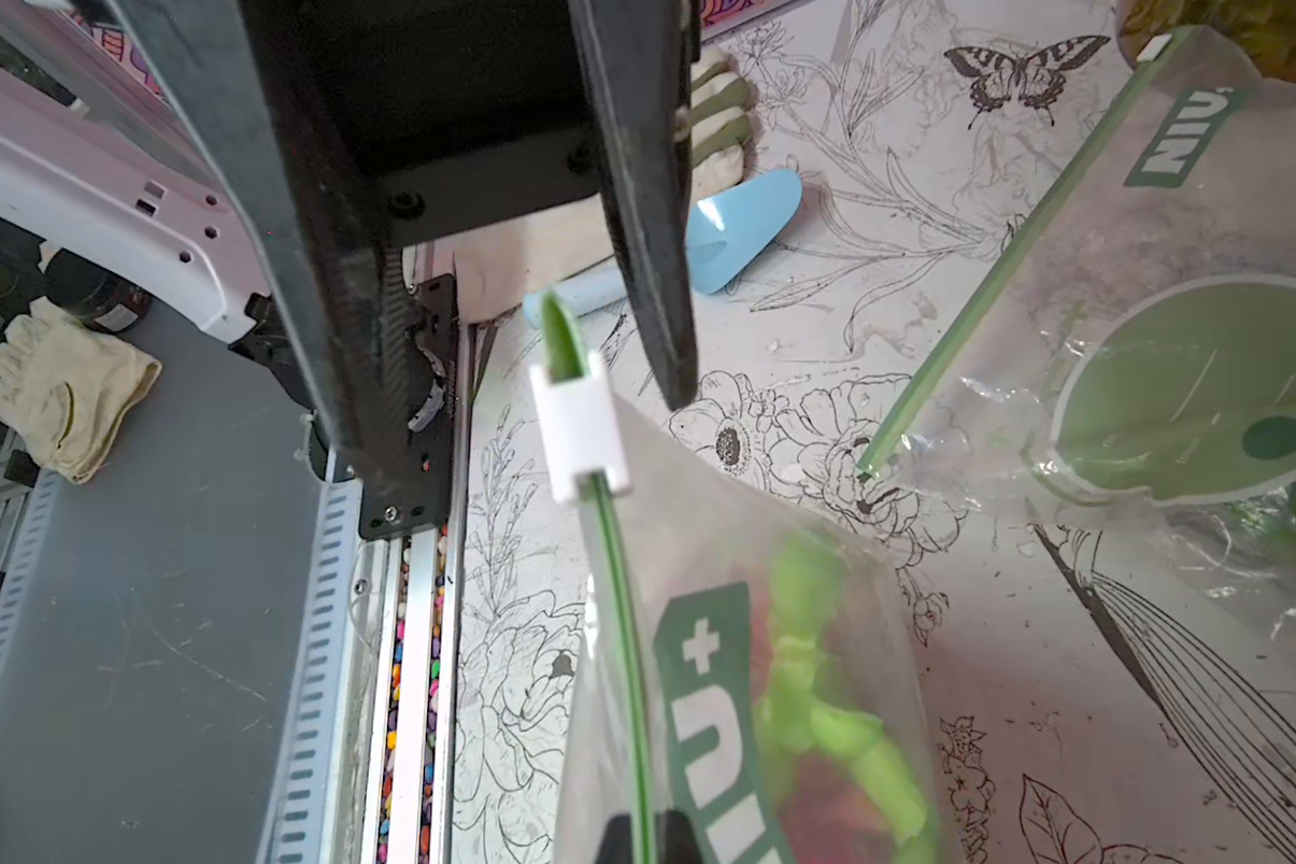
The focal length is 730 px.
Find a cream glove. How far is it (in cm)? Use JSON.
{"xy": [77, 378], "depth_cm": 71.3}
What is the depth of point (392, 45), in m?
0.135
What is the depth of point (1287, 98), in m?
0.317
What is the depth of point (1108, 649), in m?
0.319
